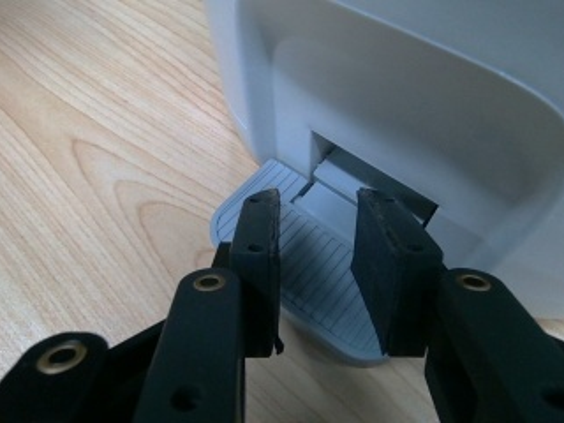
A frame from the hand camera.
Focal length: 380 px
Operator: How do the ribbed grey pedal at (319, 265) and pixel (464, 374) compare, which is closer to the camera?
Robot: Going with pixel (464, 374).
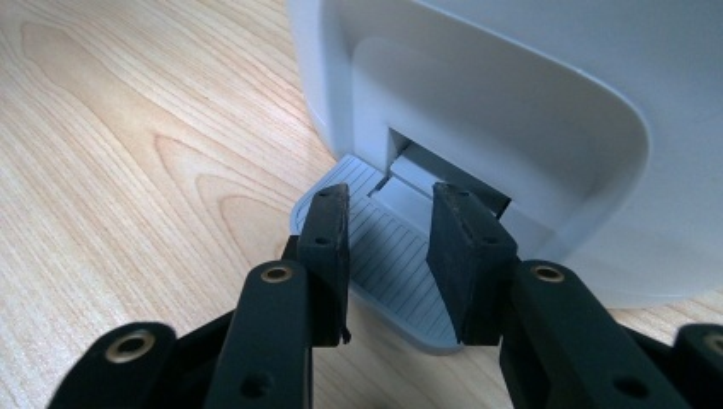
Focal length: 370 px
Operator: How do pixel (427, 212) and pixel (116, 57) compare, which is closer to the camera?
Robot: Going with pixel (427, 212).
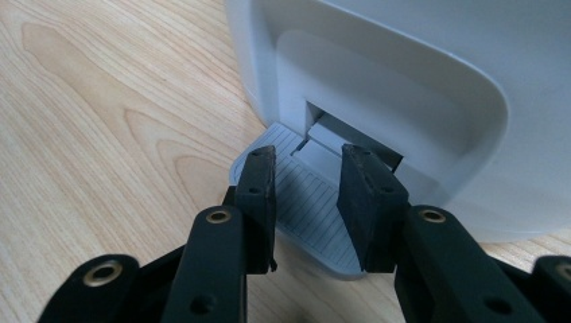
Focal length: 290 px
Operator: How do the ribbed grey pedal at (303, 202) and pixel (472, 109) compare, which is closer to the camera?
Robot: Going with pixel (472, 109).
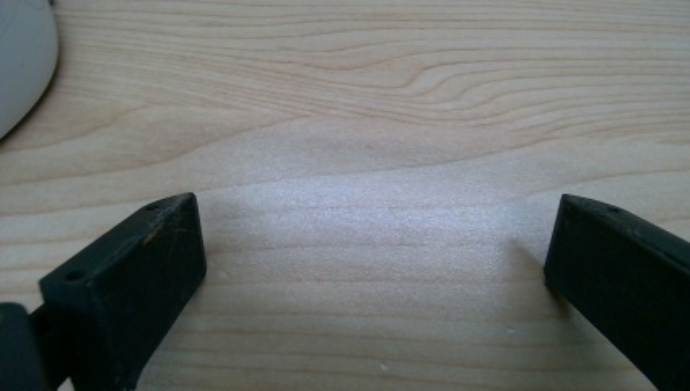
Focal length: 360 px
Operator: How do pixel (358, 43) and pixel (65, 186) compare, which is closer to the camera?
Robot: Going with pixel (65, 186).
